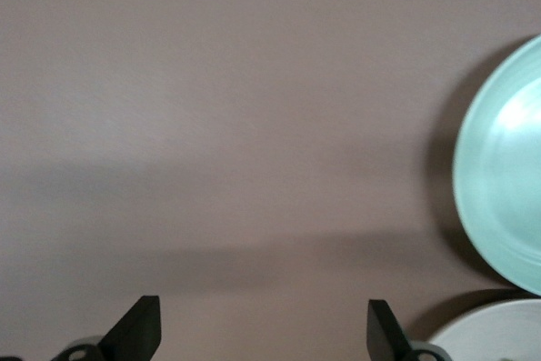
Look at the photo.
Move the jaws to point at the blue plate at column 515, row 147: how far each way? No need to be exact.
0.18 meters right; 0.08 meters up
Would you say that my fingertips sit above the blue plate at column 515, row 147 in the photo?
No
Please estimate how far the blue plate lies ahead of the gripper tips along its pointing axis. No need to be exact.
Around 0.10 meters
